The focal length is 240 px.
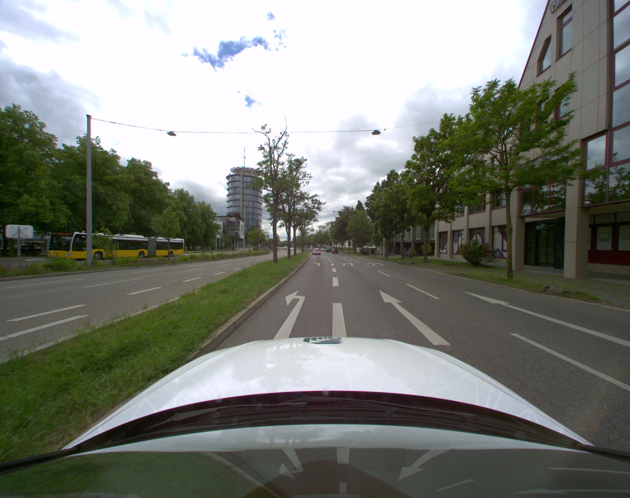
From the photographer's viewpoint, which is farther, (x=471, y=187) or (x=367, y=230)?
(x=367, y=230)

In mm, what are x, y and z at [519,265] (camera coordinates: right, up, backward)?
(13029, -1133, -15332)

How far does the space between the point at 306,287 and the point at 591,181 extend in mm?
14269

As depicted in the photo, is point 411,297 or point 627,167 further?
point 627,167

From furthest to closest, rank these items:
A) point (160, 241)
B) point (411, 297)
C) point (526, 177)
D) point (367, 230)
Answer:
point (367, 230) → point (160, 241) → point (526, 177) → point (411, 297)

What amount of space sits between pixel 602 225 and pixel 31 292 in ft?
89.2

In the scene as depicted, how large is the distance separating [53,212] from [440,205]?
3885cm

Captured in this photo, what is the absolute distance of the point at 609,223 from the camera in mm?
13311

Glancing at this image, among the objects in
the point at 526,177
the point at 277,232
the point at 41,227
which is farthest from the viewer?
the point at 41,227

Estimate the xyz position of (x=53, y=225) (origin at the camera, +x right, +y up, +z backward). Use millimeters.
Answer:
(-27720, 2241, -24570)

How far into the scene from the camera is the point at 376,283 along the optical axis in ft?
32.4

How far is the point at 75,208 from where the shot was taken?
28286mm

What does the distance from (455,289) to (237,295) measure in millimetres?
7537

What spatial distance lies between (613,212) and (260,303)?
1956 centimetres

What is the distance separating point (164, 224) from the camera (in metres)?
23.9

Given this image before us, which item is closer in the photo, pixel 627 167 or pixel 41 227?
pixel 627 167

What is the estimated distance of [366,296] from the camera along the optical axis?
719 centimetres

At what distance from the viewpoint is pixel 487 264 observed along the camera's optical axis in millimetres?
18884

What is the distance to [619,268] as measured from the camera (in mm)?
12867

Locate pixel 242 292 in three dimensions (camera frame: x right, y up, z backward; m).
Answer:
(-2.16, -1.23, -6.58)

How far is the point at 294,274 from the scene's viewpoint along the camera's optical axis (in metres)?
13.9

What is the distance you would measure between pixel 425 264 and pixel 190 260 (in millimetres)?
25958

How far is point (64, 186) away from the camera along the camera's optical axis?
2668cm
